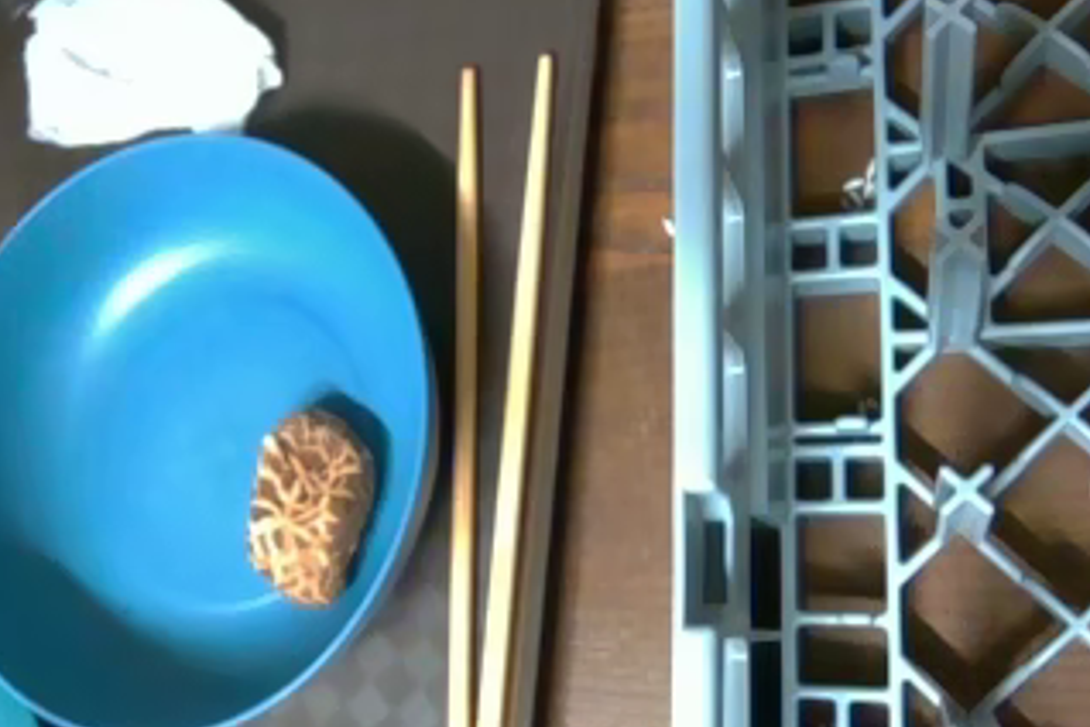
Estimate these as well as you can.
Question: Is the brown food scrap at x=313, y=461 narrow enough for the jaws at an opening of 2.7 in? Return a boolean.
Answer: True

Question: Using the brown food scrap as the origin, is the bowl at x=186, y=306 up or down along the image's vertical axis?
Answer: Up.

